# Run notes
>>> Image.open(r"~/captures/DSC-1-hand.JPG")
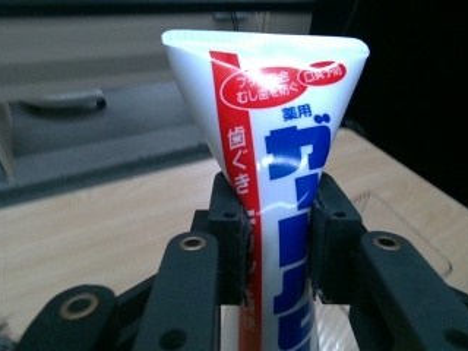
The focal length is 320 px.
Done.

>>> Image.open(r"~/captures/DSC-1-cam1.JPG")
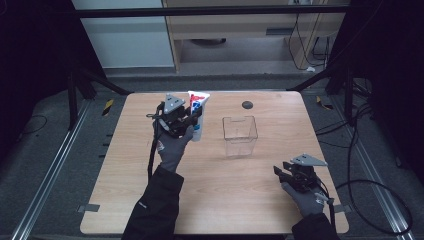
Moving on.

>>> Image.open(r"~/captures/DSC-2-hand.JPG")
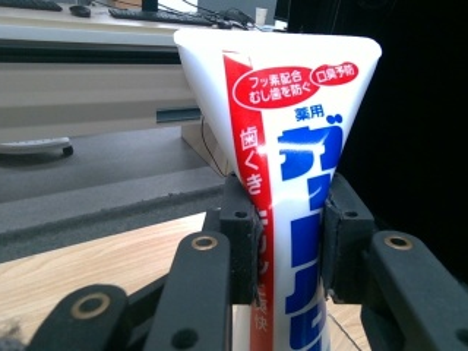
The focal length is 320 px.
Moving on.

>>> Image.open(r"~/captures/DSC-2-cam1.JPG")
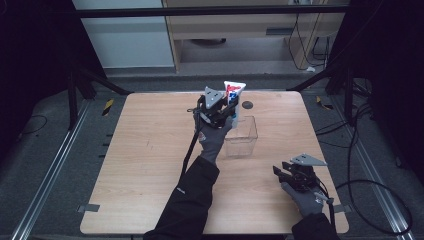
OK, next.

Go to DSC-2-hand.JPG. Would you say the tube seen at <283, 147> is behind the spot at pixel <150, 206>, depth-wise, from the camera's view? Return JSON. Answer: {"estimate": false}
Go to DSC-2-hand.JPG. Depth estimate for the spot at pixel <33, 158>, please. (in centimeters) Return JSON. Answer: {"estimate_cm": 175.0}
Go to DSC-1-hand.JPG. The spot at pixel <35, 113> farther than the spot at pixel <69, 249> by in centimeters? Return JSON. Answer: {"estimate_cm": 142.9}
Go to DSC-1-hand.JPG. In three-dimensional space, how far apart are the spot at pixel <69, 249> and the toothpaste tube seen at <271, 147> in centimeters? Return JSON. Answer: {"estimate_cm": 34.7}
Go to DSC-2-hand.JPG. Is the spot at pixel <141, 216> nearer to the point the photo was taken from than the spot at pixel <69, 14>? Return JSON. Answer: {"estimate": false}
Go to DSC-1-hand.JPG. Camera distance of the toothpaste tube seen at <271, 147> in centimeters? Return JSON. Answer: {"estimate_cm": 8.3}
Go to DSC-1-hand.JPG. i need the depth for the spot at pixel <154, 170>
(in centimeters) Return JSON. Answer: {"estimate_cm": 147.7}
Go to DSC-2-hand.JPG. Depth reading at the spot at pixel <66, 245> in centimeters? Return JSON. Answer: {"estimate_cm": 124.0}
